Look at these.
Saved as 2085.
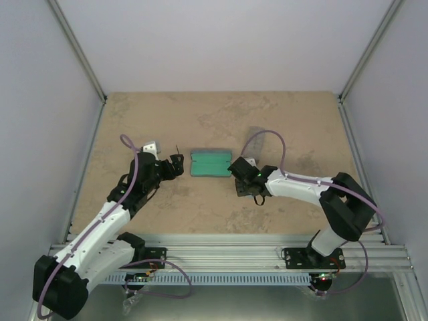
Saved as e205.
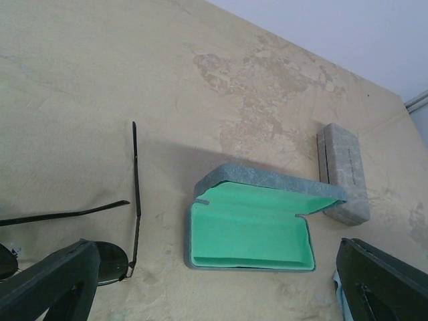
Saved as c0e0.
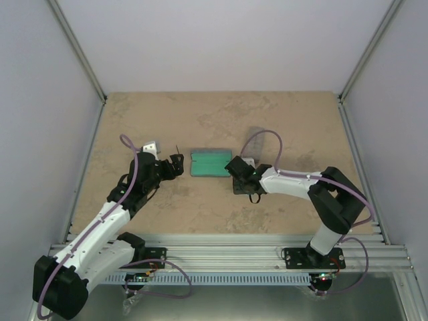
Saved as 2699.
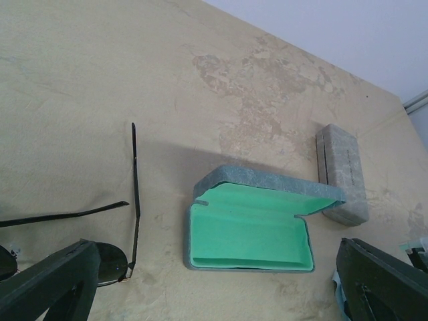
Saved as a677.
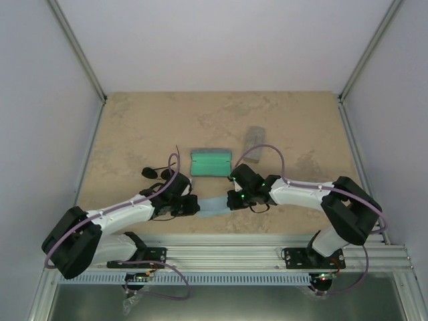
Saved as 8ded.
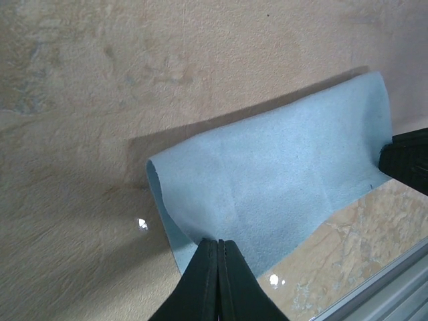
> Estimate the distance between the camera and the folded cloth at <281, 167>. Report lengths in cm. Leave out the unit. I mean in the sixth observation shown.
12.2
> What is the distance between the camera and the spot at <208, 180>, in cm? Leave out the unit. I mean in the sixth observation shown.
10.1
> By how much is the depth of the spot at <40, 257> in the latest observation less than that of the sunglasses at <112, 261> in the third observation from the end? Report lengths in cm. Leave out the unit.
11.3
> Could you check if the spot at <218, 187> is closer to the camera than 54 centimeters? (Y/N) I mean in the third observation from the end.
Y
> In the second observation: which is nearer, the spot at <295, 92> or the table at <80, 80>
table at <80, 80>
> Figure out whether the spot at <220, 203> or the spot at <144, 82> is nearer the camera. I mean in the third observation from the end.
spot at <220, 203>
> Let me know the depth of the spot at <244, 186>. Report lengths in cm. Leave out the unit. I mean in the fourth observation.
23.0
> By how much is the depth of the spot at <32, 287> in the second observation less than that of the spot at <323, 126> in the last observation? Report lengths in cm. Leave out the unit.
7.1
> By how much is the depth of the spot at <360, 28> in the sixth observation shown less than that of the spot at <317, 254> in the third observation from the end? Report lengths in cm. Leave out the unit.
19.8
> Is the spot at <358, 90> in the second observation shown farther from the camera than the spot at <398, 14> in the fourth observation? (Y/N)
Y
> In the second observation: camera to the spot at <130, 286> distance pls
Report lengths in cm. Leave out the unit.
22.4
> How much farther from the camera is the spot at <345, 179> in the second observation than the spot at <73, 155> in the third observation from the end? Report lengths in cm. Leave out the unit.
13.2
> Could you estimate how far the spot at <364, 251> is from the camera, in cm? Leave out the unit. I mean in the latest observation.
18.6
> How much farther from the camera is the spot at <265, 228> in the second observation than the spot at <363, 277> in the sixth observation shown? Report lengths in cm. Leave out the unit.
12.2
